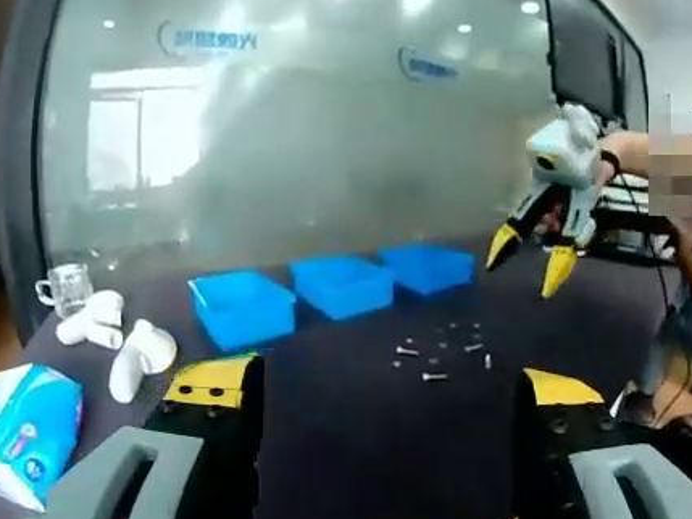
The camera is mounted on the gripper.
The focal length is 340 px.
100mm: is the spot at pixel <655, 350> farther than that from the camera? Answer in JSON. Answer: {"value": true}
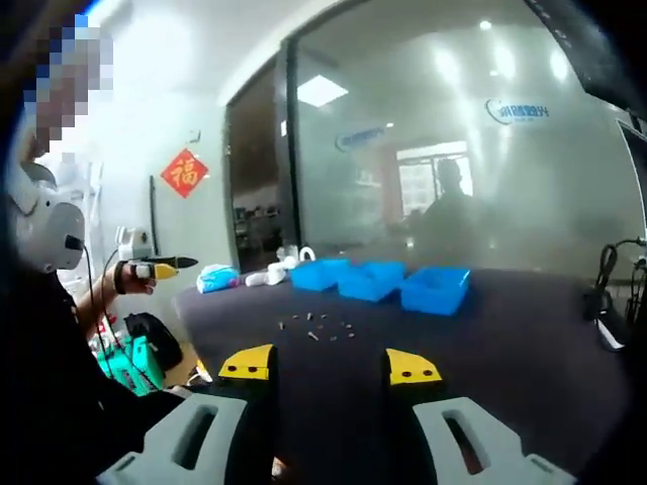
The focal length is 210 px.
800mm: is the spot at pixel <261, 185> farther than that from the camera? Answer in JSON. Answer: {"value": true}
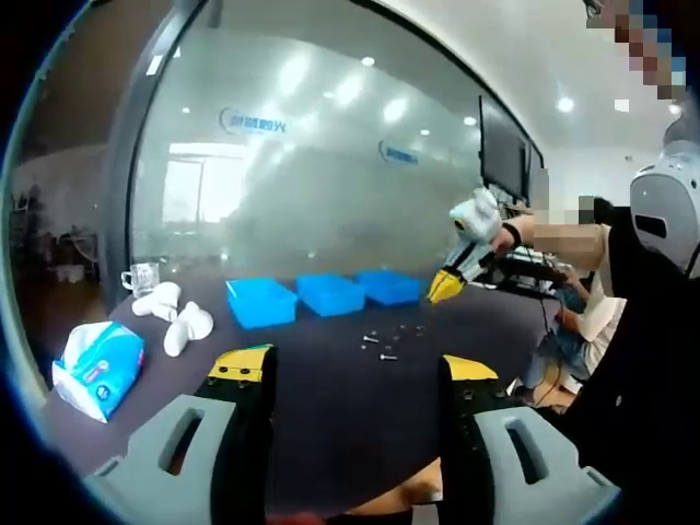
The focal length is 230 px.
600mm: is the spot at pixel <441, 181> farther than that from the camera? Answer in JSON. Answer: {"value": true}
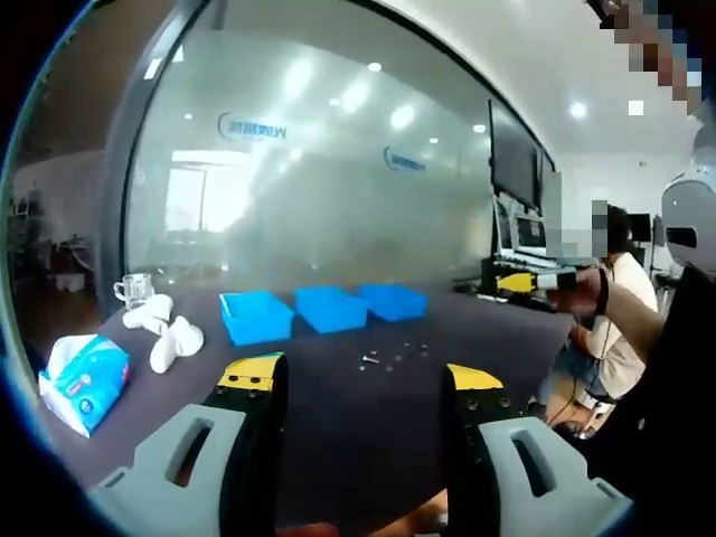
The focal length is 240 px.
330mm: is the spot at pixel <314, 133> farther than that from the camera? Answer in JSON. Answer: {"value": true}
